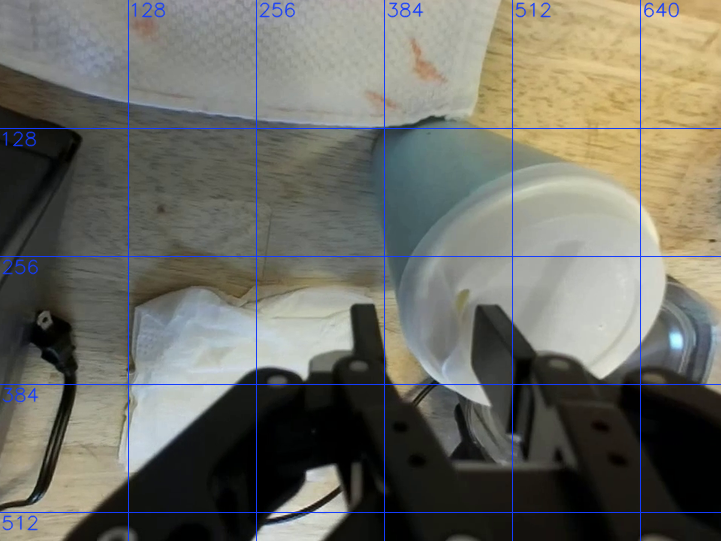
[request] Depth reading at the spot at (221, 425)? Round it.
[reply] 10cm
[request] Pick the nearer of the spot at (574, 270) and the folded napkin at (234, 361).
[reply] the spot at (574, 270)
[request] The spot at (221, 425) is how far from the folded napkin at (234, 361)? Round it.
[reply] 25cm
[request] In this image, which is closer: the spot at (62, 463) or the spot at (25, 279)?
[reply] the spot at (25, 279)
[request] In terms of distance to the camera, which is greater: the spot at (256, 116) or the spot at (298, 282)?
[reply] the spot at (298, 282)
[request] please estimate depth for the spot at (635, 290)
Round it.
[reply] 18cm
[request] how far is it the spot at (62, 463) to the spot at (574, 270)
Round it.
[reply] 36cm
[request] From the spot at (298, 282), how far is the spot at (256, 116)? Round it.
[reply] 11cm
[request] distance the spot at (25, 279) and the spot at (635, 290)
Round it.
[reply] 22cm
